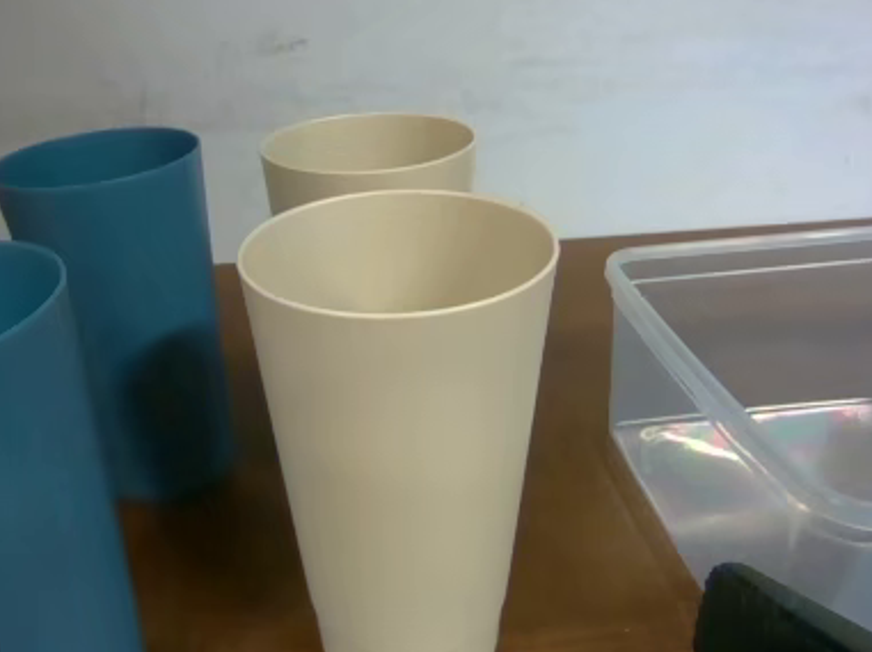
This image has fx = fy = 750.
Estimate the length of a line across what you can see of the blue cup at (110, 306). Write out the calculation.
Real size ≈ 17.8 cm
Opposite edges: (91, 134), (132, 498)
Size in the image = √((132 − 91)² + (498 − 134)²) = 366 px
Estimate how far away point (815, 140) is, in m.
0.595
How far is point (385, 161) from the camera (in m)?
0.337
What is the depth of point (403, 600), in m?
0.233
